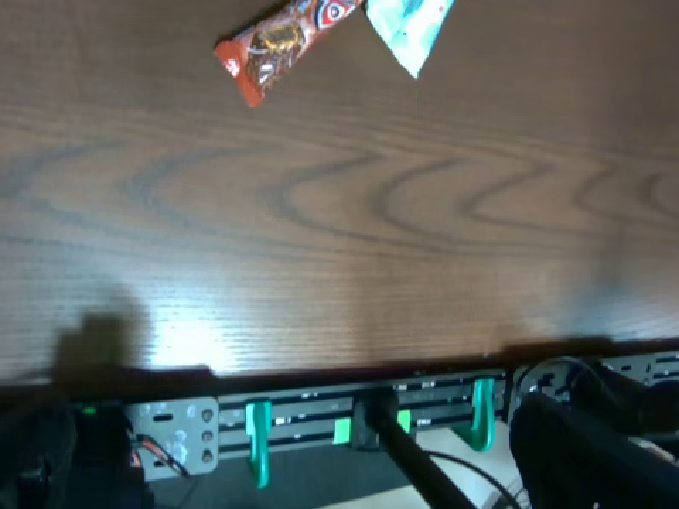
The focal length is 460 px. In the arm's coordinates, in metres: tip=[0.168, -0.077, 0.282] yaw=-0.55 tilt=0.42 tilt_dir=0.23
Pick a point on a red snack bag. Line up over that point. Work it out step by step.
Red snack bag: at (258, 55)
Spot straight below the gripper: (179, 240)
Gap right in the image: about 0.061 m
Gap up in the image: about 0.142 m
Image right, in the arm's axes = (cos(yaw), sin(yaw)) = (cos(-0.55), sin(-0.55)) = (0.853, -0.523)
Image up, in the arm's axes = (-sin(yaw), cos(yaw)) = (0.523, 0.853)
Move = gap right * image right + gap up * image up = 0.061 * (0.853, -0.523) + 0.142 * (0.523, 0.853) = (0.126, 0.089) m
Target = tip + move = (0.168, -0.077) + (0.126, 0.089) = (0.294, 0.012) m
Distance to move = sqrt(0.126^2 + 0.089^2) = 0.154 m
Lined up to begin with (within 0.02 m)? 0.154 >= 0.02, so no
